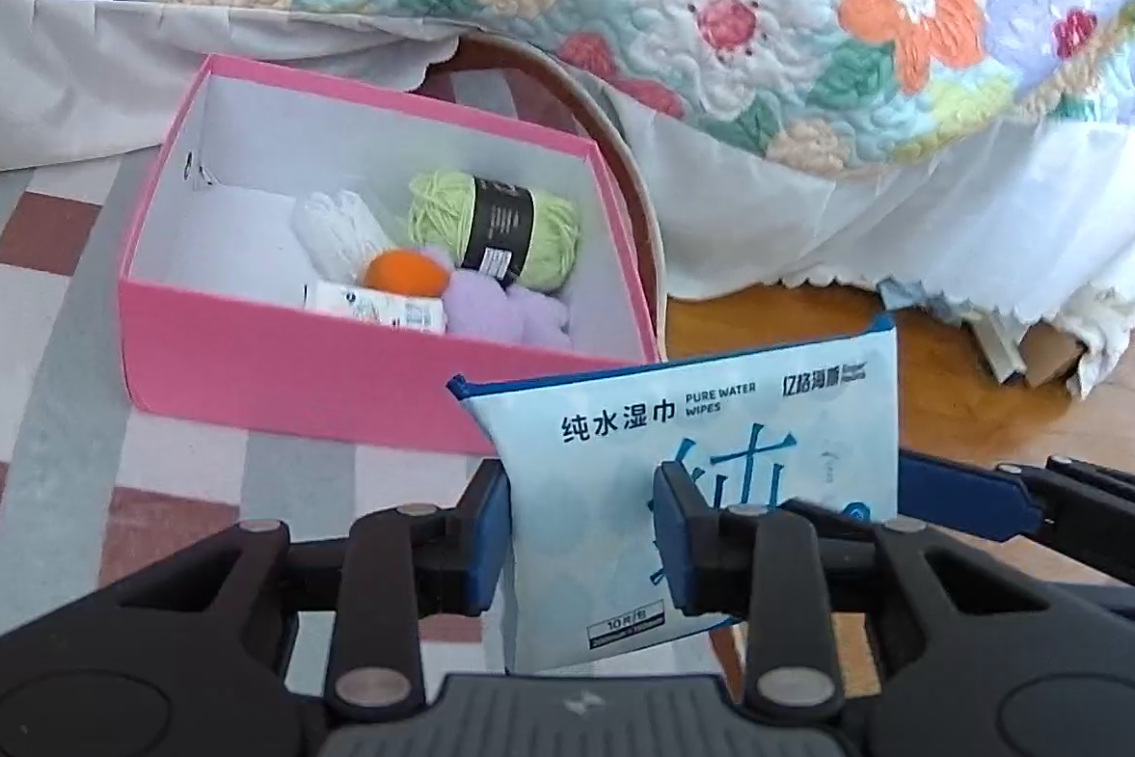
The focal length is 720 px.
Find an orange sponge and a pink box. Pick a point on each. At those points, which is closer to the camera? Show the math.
Orange sponge: at (415, 275), depth ~ 43.4 cm
Pink box: at (222, 339), depth ~ 31.4 cm
Depths: 31.4 < 43.4
Answer: pink box
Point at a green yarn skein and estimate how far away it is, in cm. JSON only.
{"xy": [441, 196], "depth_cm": 46.8}
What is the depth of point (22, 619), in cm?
24.3
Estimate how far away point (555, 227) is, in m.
0.49
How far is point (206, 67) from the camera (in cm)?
39.3
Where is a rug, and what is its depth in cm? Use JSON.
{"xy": [2, 483], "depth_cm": 27.8}
